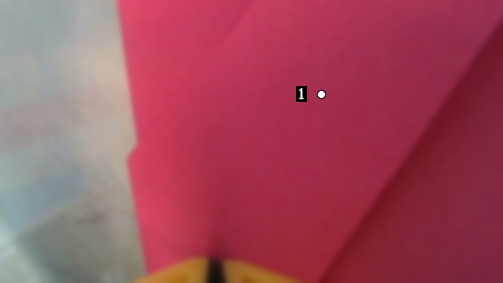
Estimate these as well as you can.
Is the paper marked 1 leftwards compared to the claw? No
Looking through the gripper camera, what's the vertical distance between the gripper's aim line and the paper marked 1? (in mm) Up 50 millimeters
